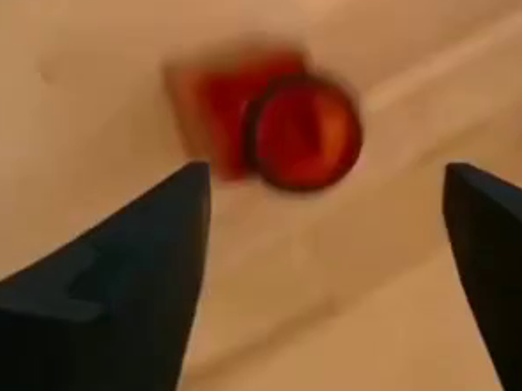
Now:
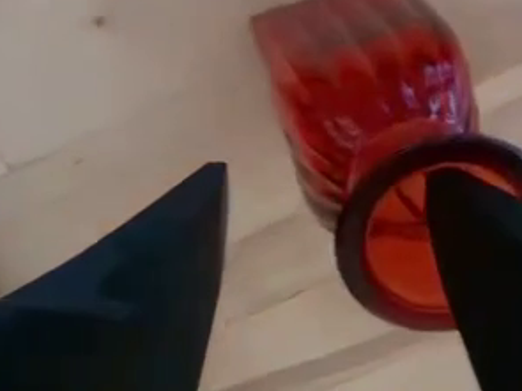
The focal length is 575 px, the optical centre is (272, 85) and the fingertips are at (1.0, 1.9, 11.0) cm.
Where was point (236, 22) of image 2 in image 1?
[150, 74]
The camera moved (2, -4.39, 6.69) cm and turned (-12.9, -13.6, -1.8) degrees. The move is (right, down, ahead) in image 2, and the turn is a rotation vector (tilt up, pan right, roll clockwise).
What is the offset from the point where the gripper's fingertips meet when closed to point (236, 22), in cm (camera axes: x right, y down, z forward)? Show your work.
In image 1: (150, 74)
Lens distortion: small
With the camera's turn undone = (150, 74) rotated by (12.9, 13.6, 1.8) degrees = (290, -59)
Disparity in y = -59 - 22 = -81 px
Pixels from centre = -59 - 85 = -144 px
Depth = (focal length * move down - pixels from centre * move ahead) / disparity = (575 * (-4.39) - (-144) * 6.69) / (-81) = (-2524.25 - (-963.36)) / (-81) = -1560.89 / (-81) = 19.3 cm
Right of the camera = (x - centre x) * depth / focal length = (236 - 272) * 19.3 / 575 = -1.2 cm
Down from the camera = (y - centre y) * depth / focal length = (22 - 85) * 19.3 / 575 = -2.1 cm
From the fingertips = (right, down, depth) - fingertips = (-1.2, -2.1, 19.3) - (1.0, 1.9, 11.0) = (-2.2, -4.0, 8.3) cm
Is that point where the fingertips would close? no
